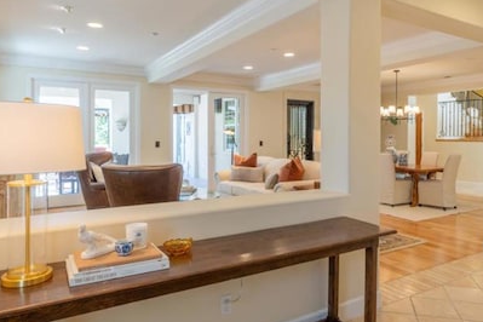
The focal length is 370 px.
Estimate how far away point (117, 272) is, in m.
1.39
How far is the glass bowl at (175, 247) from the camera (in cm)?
167.4
